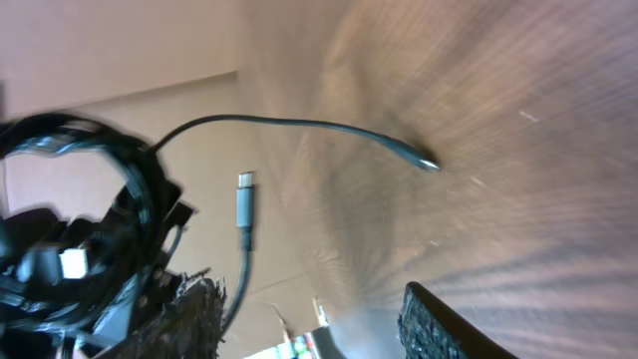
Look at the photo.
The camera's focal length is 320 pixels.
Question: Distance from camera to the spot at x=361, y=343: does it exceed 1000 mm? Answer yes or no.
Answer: no

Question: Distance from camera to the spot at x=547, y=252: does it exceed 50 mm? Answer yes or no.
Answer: yes

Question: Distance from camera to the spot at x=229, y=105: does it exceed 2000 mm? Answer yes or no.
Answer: no

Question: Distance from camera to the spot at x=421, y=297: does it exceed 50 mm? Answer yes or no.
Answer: yes

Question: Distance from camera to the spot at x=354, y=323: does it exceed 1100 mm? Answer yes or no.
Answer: no

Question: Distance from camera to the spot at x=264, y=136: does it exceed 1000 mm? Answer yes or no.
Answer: no

